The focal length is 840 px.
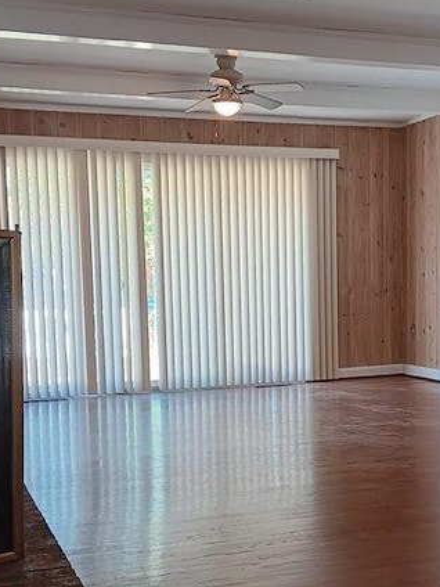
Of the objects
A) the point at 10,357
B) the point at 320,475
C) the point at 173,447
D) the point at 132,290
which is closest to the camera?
the point at 10,357

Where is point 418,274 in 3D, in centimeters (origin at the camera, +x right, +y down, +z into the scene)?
(231, -22, 968)

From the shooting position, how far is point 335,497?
4.34 metres

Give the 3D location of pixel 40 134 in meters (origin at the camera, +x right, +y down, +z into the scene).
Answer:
(-1.73, -1.53, 8.52)

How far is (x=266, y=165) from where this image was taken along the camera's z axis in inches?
364

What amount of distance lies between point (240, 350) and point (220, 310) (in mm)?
493

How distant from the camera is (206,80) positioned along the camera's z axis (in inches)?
299

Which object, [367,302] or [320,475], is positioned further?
[367,302]

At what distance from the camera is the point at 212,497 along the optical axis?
444 centimetres

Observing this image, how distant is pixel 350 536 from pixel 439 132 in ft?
21.5

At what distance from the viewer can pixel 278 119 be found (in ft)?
30.4

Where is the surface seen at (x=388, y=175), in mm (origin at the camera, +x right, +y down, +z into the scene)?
(1972, -1380, 9853)

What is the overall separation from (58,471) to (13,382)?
2.31 m

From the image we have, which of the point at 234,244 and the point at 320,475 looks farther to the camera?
the point at 234,244

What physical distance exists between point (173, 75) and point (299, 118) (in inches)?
83.2

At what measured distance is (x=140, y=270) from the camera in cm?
880

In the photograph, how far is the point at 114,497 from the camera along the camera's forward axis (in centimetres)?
449

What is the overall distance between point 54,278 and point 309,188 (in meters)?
2.94

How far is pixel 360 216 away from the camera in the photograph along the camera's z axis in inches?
383

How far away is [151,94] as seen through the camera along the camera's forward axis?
6946mm

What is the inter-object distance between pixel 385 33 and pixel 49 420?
160 inches

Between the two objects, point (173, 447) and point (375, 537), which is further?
point (173, 447)

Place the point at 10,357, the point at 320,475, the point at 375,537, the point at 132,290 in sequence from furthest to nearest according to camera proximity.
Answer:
the point at 132,290, the point at 320,475, the point at 375,537, the point at 10,357
